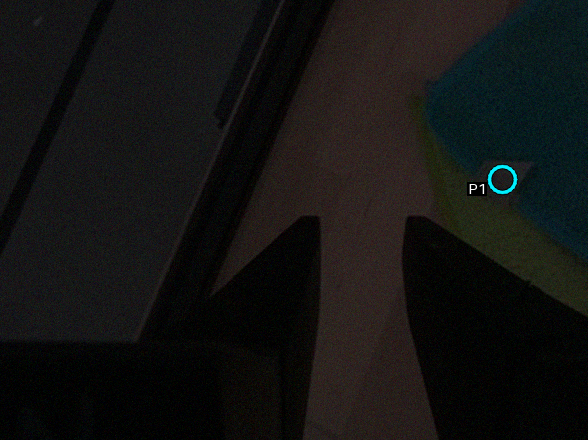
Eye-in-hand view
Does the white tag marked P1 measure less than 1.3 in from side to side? yes
